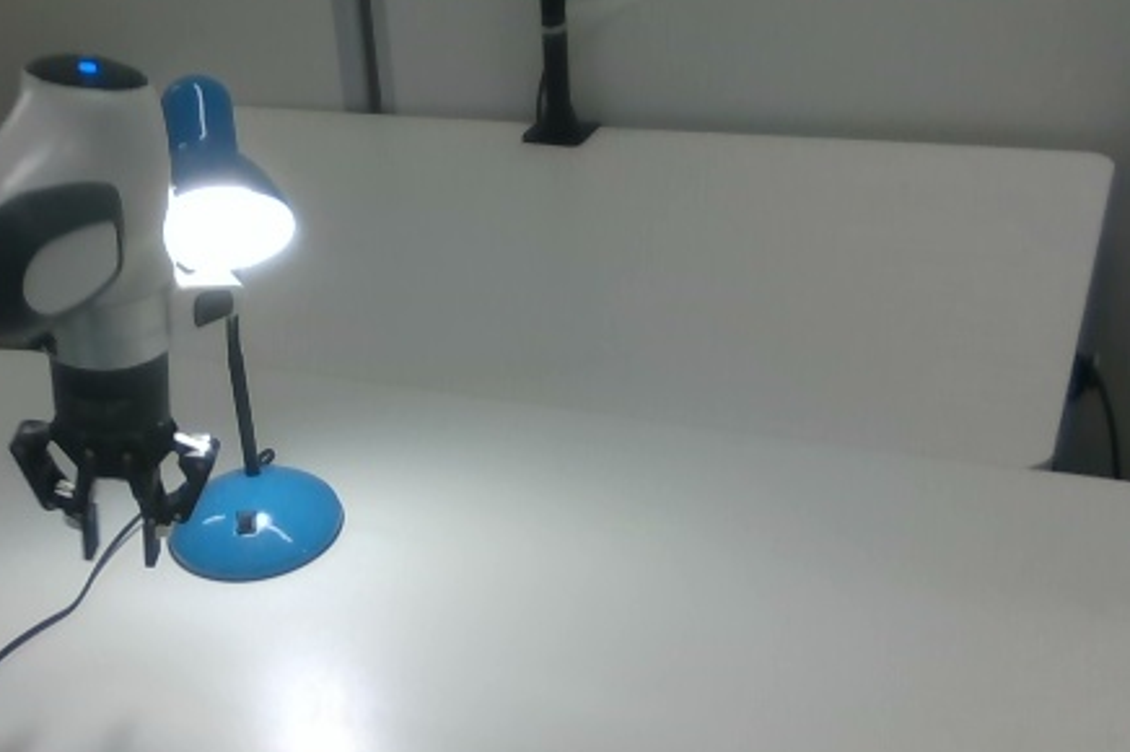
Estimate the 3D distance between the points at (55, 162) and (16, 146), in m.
0.022
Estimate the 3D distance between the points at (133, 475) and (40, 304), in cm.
20.9
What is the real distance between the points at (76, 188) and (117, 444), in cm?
22.1
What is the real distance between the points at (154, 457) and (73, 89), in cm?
26.5
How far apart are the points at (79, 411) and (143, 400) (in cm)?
4.1
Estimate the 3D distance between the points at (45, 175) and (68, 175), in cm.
1.5
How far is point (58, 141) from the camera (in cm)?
84.8
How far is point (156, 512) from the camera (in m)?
1.052
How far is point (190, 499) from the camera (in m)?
1.041
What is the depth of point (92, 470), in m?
1.031
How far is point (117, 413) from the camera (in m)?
0.979
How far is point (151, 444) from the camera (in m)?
1.020
